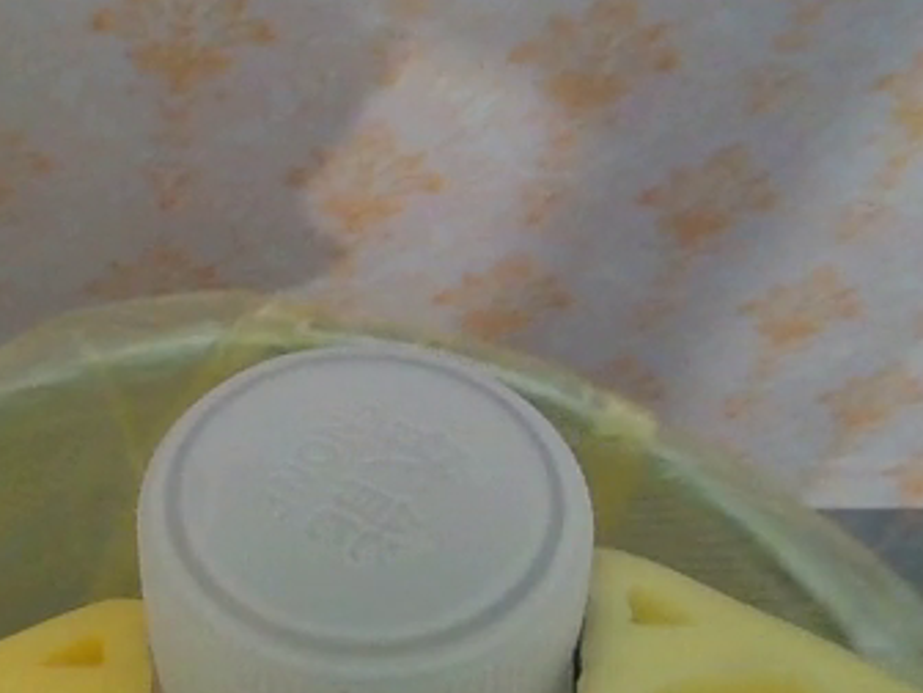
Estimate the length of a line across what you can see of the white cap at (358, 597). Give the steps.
Actual size ≈ 2.8 cm
Endpoints: (142, 567), (577, 628)
Apparent size = √((577 − 142)² + (628 − 567)²) = 439 px
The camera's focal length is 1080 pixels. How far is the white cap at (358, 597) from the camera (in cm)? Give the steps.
Depth = focal length × actual size ÷ apparent size = 1080 × 2.8 ÷ 439 = 6.9 cm
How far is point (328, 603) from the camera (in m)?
0.064
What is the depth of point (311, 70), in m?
0.369
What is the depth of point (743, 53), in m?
0.384
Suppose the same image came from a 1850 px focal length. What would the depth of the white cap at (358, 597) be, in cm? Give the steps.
Depth = focal length × actual size ÷ apparent size = 1850 × 2.8 ÷ 439 = 11.8 cm
